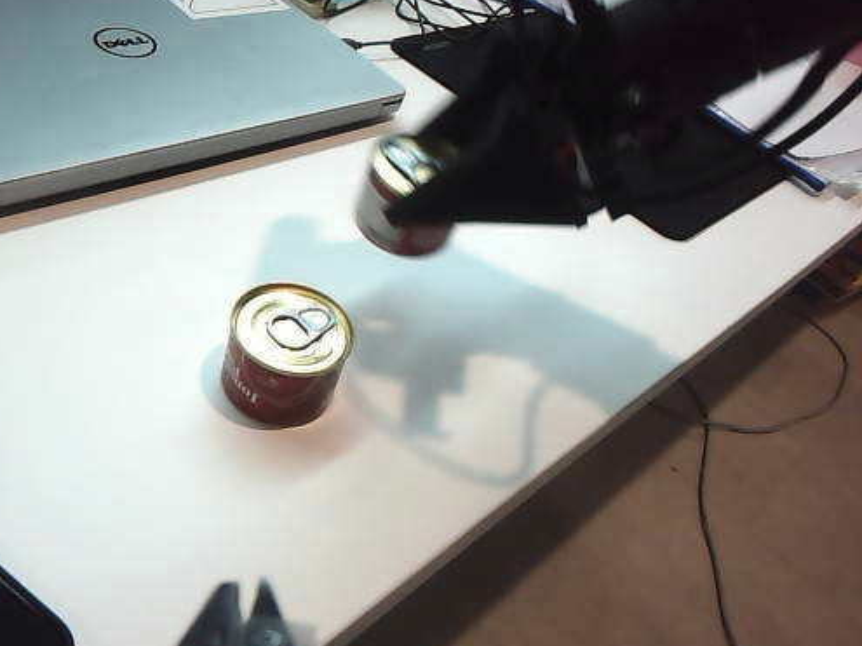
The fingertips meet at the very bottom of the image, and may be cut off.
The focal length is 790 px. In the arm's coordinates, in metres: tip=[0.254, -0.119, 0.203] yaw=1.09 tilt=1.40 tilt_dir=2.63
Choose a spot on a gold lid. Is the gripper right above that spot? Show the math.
Gold lid: pixel (293, 329)
Where the gripper would land: below the picture
Gap right in the picture ≈ 0.017 m
Gap up in the picture ≈ 0.206 m
Picture right, in the arm's axes = (cos(yaw), sin(yaw)) = (cos(1.09), sin(1.09)) = (0.462, 0.887)
Picture up, in the arm's axes = (-sin(yaw), cos(yaw)) = (-0.887, 0.462)
Move = gap right · picture right + gap up · picture up = 0.017 · (0.462, 0.887) + 0.206 · (-0.887, 0.462) = (-0.175, 0.110) m
New position = tip + move = (0.254, -0.119) + (-0.175, 0.110) = (0.079, -0.009) m
Distance to move = √((-0.175)² + 0.110²) = 0.207 m
Lined up (within 0.02 m)? 0.207 ≥ 0.02, so no
